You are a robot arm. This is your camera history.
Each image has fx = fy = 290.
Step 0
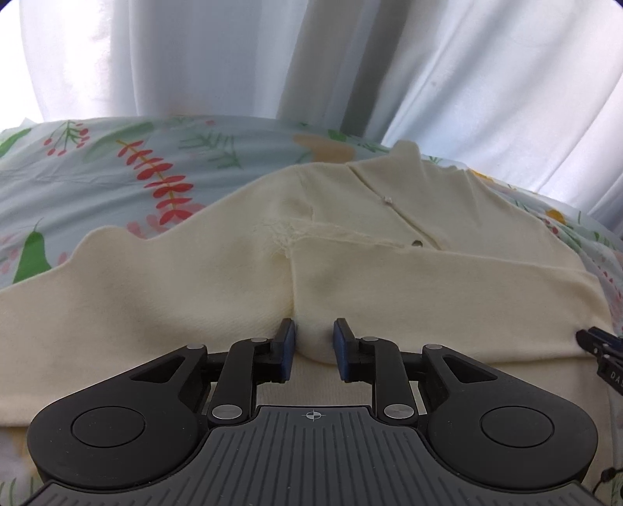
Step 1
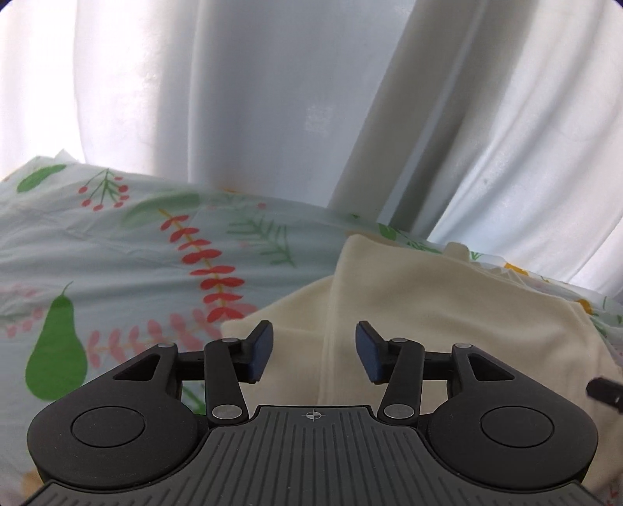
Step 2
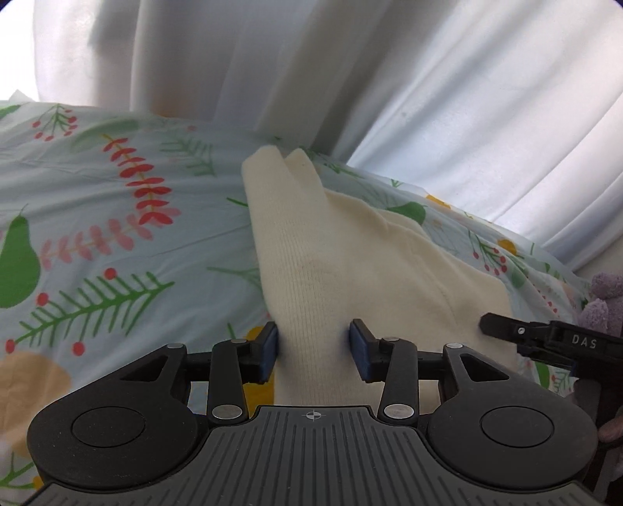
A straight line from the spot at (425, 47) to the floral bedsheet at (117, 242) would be 37.7 centimetres long.
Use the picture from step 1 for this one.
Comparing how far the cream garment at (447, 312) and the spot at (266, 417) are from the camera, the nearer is the spot at (266, 417).
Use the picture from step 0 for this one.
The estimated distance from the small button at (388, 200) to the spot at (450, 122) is 20.6 centimetres.
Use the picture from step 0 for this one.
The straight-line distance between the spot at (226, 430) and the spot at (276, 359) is 4.1 centimetres.
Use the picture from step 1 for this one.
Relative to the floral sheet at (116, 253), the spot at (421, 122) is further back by 4.6 centimetres.
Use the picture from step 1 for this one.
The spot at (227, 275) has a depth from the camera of 22.7 centimetres.
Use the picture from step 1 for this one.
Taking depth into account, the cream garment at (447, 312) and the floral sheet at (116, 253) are 28.4 centimetres apart.
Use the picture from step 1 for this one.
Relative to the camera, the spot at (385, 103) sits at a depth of 23.9 centimetres.
